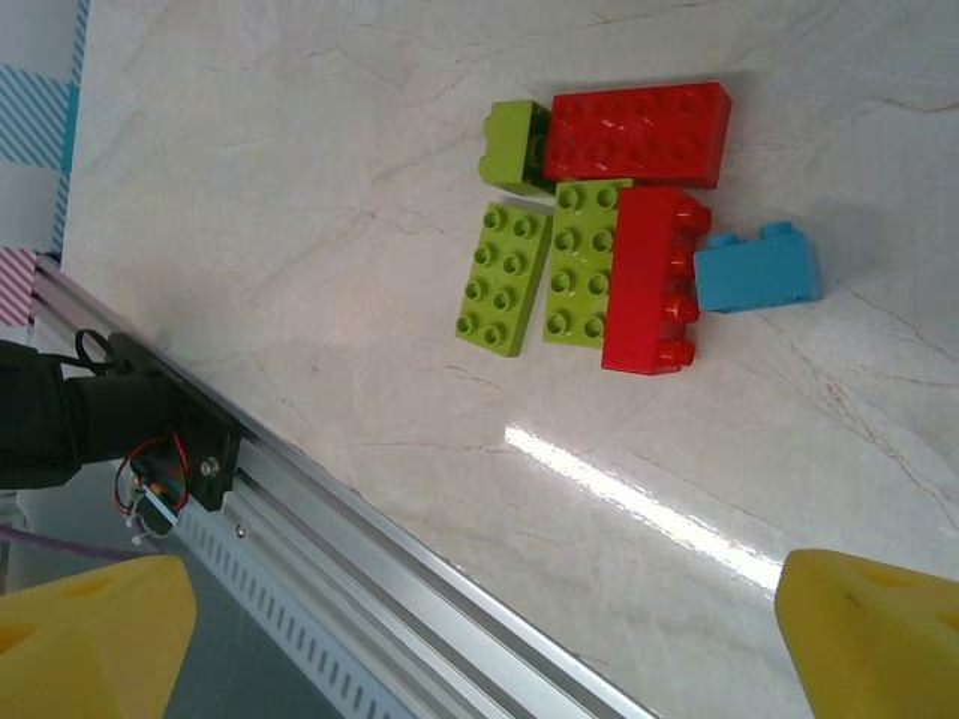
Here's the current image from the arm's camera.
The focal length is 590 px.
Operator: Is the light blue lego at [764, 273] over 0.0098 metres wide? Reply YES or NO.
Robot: YES.
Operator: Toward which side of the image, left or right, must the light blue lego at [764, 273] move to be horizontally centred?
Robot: Left.
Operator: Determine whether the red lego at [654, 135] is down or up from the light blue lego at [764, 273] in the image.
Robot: Up.
